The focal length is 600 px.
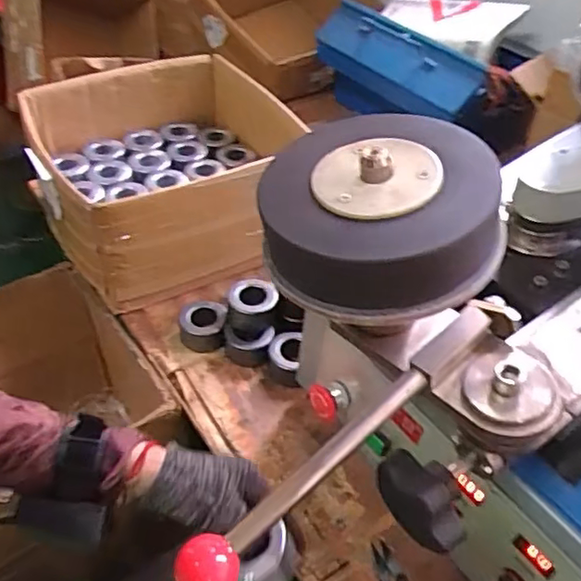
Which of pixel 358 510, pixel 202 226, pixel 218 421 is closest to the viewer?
pixel 358 510

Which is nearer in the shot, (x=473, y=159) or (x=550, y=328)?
(x=473, y=159)

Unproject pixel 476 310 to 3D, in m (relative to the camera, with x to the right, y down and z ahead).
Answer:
(0.116, 0.012, 0.374)

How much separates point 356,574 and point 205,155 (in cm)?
63.0

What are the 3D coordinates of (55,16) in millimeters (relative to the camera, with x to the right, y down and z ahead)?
(-570, -666, 1455)

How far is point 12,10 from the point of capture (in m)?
1.376

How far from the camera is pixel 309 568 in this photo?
0.565 meters

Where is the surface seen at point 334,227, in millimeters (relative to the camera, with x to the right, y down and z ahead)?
(23, -33, 314)

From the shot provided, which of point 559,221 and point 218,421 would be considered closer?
point 559,221

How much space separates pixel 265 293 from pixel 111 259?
18.9cm

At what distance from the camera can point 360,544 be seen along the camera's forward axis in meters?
0.582

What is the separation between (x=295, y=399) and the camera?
0.704m

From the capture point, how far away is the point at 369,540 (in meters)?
0.584

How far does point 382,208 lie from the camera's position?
12.19 inches

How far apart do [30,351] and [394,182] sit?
2.370ft

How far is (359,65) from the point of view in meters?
1.081

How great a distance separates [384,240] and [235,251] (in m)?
0.519

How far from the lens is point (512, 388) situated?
0.342 metres

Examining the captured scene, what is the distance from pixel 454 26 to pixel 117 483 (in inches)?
39.49

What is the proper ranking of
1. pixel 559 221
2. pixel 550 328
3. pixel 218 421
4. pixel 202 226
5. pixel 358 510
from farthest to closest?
1. pixel 202 226
2. pixel 218 421
3. pixel 358 510
4. pixel 559 221
5. pixel 550 328

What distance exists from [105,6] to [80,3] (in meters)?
0.059

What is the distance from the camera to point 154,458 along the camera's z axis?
466mm

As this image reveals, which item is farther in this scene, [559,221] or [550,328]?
[559,221]
